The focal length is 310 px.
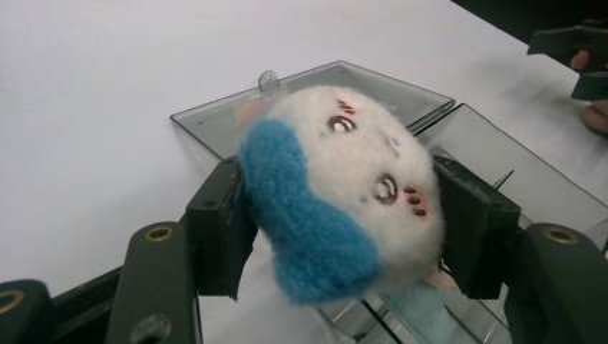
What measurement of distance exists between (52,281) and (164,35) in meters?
0.230

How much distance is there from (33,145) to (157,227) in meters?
0.178

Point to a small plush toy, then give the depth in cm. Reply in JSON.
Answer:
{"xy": [344, 189], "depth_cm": 7.0}

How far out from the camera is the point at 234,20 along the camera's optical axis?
332 mm

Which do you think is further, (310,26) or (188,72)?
(310,26)

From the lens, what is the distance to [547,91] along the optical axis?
394 mm

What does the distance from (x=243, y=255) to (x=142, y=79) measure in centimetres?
21.8

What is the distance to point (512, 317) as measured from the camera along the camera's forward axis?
0.228 feet

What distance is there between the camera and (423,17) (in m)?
0.456

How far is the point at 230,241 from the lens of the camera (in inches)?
2.91

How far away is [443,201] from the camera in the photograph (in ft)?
0.278

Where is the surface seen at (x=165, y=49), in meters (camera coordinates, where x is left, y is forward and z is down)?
(0.123, 0.276, -0.110)

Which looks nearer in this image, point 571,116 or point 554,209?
point 554,209

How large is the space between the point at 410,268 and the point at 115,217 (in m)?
0.163

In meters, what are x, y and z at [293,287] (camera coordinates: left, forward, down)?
(0.003, 0.075, 0.028)

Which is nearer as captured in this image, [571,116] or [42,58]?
[42,58]

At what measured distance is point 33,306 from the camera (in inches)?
2.04

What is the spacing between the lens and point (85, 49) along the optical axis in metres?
0.253
